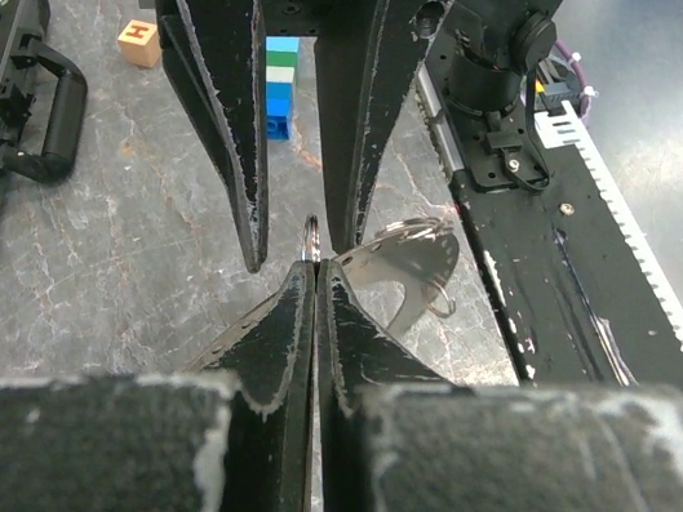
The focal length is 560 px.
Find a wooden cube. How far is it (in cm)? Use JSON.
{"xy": [138, 40], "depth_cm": 52.5}
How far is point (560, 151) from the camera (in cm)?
48.0
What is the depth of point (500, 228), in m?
0.443
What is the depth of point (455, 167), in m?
0.476
